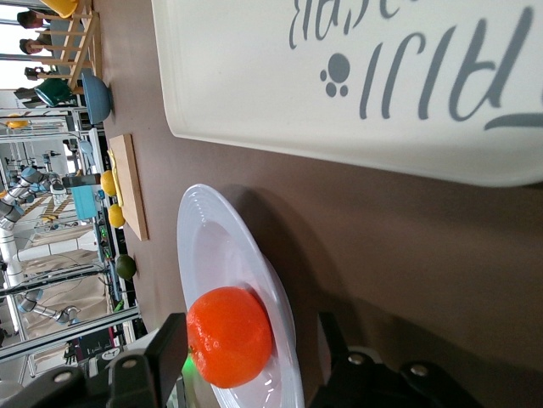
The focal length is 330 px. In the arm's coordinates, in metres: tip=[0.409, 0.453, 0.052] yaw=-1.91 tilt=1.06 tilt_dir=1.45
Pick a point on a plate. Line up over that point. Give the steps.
Plate: at (219, 254)
Spot straight below the gripper: (282, 313)
Error right in the picture ≈ -0.137 m
Error up in the picture ≈ -0.027 m (measured in the arm's xy plane; from this camera angle, the point appears above the landing spot)
Picture right, in the arm's axes = (cos(yaw), sin(yaw)) = (cos(-1.91), sin(-1.91)) = (-0.333, -0.943)
Picture up, in the arm's axes = (-sin(yaw), cos(yaw)) = (0.943, -0.333)
Move = error right * picture right + error up * picture up = -0.137 * (-0.333, -0.943) + (-0.027) * (0.943, -0.333) = (0.020, 0.138) m
Target = tip + move = (0.409, 0.453) + (0.020, 0.138) = (0.429, 0.591) m
Length of the move = sqrt(0.020^2 + 0.138^2) = 0.139 m
Lined up already (within 0.02 m)? 0.139 >= 0.02, so no
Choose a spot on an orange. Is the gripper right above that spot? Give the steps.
Orange: at (229, 331)
Spot straight below the gripper: (282, 313)
Error right in the picture ≈ -0.055 m
Error up in the picture ≈ -0.046 m
Picture right, in the arm's axes = (cos(yaw), sin(yaw)) = (cos(-1.91), sin(-1.91)) = (-0.333, -0.943)
Picture up, in the arm's axes = (-sin(yaw), cos(yaw)) = (0.943, -0.333)
Move = error right * picture right + error up * picture up = -0.055 * (-0.333, -0.943) + (-0.046) * (0.943, -0.333) = (-0.025, 0.067) m
Target = tip + move = (0.409, 0.453) + (-0.025, 0.067) = (0.384, 0.520) m
Length of the move = sqrt((-0.025)^2 + 0.067^2) = 0.072 m
Lined up (within 0.02 m)? 0.072 >= 0.02, so no
